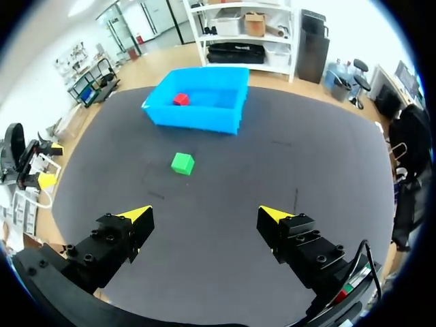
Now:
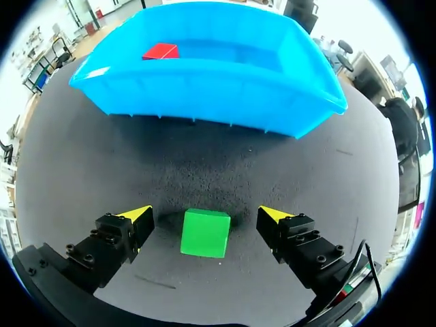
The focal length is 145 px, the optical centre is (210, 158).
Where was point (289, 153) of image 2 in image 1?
[230, 141]
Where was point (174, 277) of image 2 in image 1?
[166, 191]
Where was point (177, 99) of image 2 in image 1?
[183, 119]
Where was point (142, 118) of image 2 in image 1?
[171, 127]
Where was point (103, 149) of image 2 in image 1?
[152, 138]
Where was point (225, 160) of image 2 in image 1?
[200, 143]
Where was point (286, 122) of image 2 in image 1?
[224, 126]
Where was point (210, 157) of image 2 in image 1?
[194, 142]
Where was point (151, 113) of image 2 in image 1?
[175, 125]
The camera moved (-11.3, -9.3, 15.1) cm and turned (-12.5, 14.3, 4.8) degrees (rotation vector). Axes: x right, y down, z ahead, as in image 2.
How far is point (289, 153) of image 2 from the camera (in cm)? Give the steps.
In image 1: (230, 141)
Lens distortion: too large to triangulate
Depth by eye ≈ 12.7 cm
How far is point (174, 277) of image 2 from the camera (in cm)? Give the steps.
In image 1: (166, 191)
Lens distortion: too large to triangulate
Depth by eye ≈ 9.6 cm
